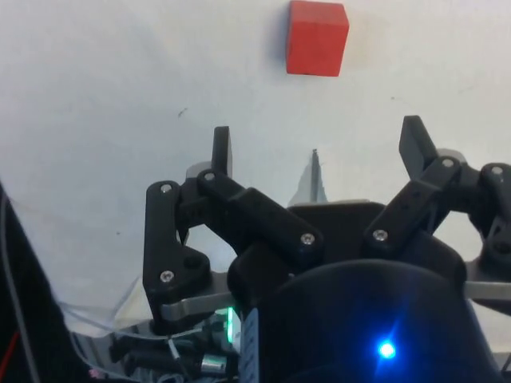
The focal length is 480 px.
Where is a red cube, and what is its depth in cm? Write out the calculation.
Location: (317, 37)
Opposite edges: (287, 36), (345, 41)
Span in the image = sqrt((345 - 287)^2 + (41 - 36)^2) = 58 px
Physical span: about 5.1 cm
Depth = focal length * physical span / span in the image = 480 * 5.1 / 58 = 42.2 cm
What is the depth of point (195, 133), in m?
0.548
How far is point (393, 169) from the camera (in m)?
0.579
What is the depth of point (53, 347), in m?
0.946
